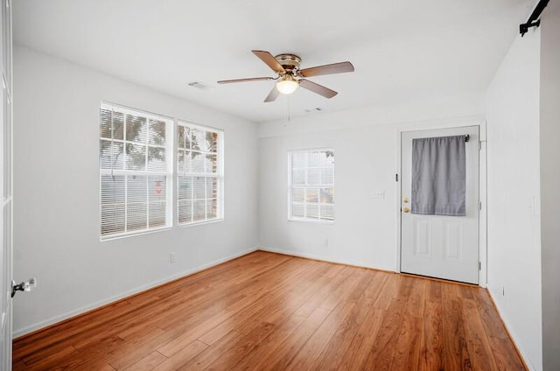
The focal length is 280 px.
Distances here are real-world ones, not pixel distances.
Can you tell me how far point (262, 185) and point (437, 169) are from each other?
3.03 metres

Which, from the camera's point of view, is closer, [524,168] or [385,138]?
[524,168]

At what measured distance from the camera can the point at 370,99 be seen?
4.04m

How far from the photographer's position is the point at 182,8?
199 centimetres

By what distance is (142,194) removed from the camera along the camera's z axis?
3.56 meters

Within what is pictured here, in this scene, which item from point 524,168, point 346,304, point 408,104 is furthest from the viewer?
point 408,104

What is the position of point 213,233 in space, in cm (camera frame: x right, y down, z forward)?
(-108, 77, 457)

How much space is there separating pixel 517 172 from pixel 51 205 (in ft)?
13.5

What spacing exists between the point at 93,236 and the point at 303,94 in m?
3.03

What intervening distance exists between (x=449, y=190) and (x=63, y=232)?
15.1 feet

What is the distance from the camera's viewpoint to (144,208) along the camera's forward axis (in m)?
3.60

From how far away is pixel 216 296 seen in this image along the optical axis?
3363 mm

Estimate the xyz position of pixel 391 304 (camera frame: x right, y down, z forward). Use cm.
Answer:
(125, 133, 317)

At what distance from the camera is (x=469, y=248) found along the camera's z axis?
3.79 meters

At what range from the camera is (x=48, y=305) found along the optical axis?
8.77 ft

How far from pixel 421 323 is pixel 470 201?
1924 mm

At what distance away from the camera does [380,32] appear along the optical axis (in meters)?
2.27

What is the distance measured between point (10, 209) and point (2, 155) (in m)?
0.55

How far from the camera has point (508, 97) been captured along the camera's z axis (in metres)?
2.54

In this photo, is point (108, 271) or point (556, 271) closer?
point (556, 271)

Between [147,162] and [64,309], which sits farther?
[147,162]

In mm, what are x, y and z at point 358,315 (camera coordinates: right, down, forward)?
(799, 1326, 2891)

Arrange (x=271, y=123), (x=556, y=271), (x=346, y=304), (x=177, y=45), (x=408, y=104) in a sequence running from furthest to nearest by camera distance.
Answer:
(x=271, y=123), (x=408, y=104), (x=346, y=304), (x=177, y=45), (x=556, y=271)
